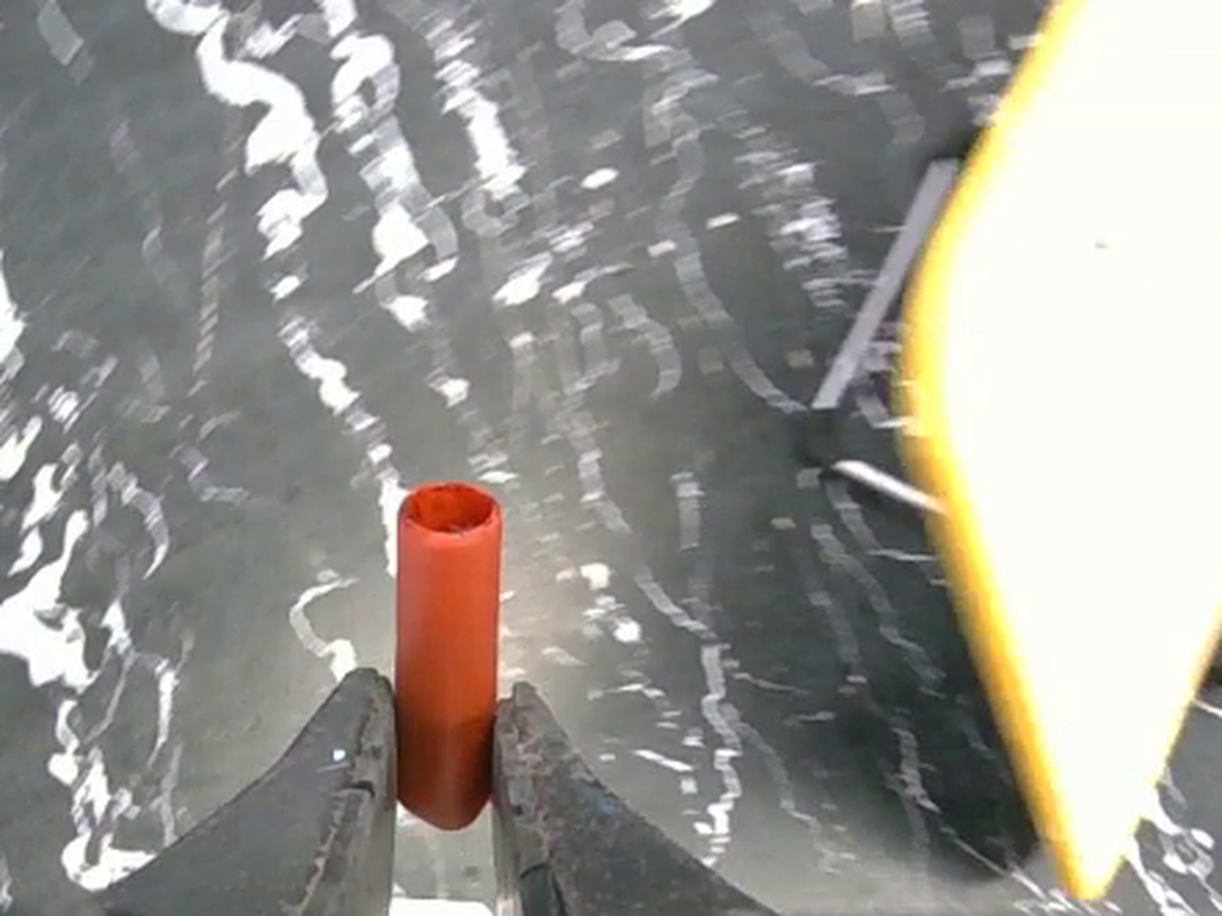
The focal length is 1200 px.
(1) The red-brown marker cap: how wide in inches?
Solution: 0.4 inches
(2) Estimate how far from the lens the red-brown marker cap is. I need it in inches.
Solution: 4.7 inches
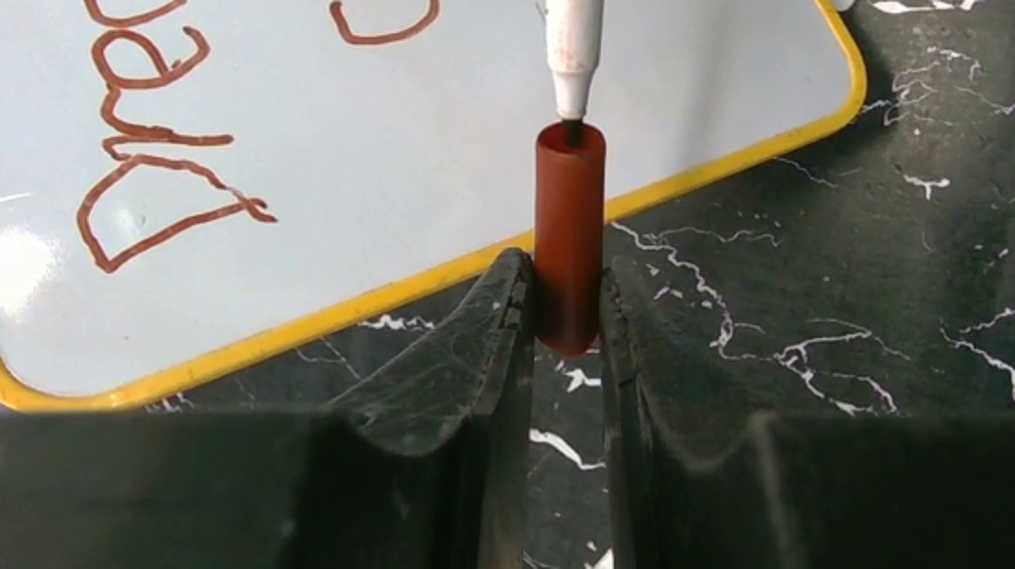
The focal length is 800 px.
(3) Estimate how far from the lens the red-brown marker cap is. I need it in inches.
Solution: 4.7 inches
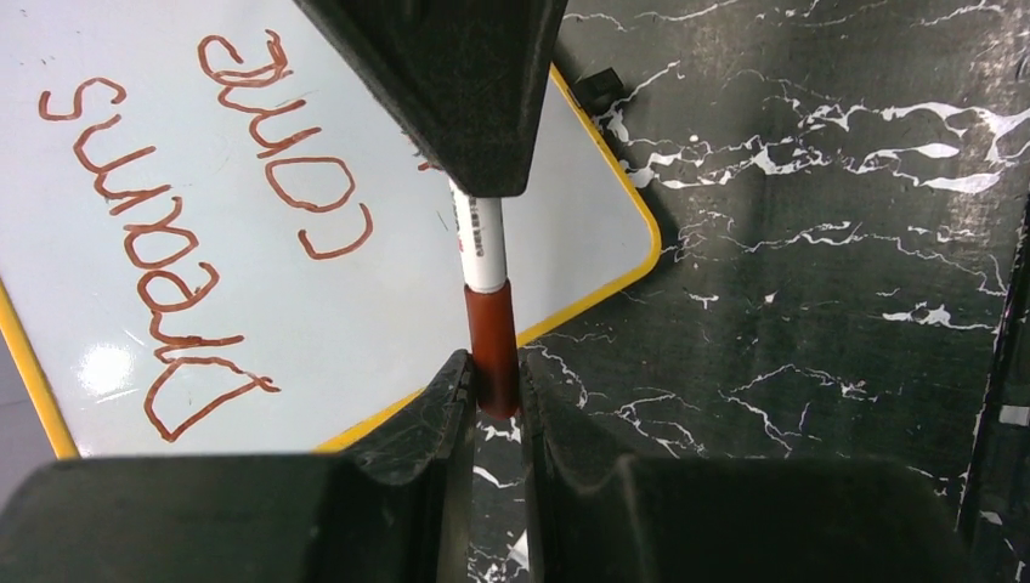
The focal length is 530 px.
(4) Estimate how far from the lens the whiteboard is. I need it in inches.
Solution: 8.4 inches
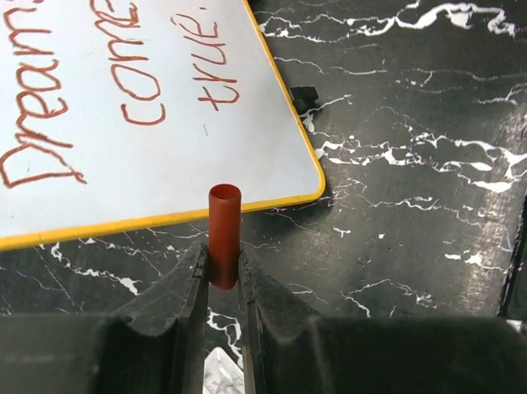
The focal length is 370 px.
(5) Estimate how far from the lens the whiteboard is. I need it in inches.
Solution: 9.9 inches
